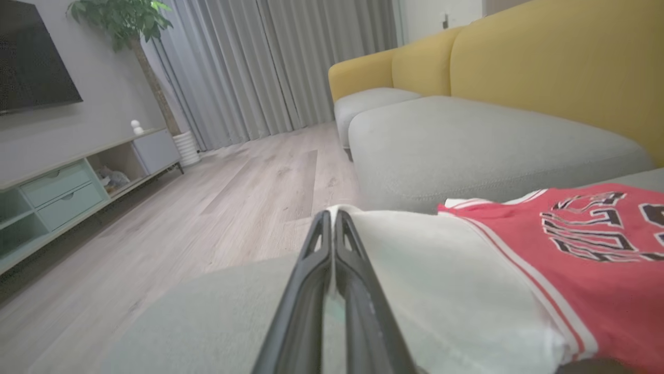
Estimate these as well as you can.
Which is closer: the spot at 383,109, the spot at 198,77? Reply in plain English.

The spot at 383,109 sits closer.

How far is the spot at 383,109 located from the spot at 81,49? Reply in plain English.

The distance is about 2.67m.

For my depth test, please say which of the spot at 81,49 and the spot at 210,15 is the farther object. Reply in plain English.

I think the spot at 210,15.

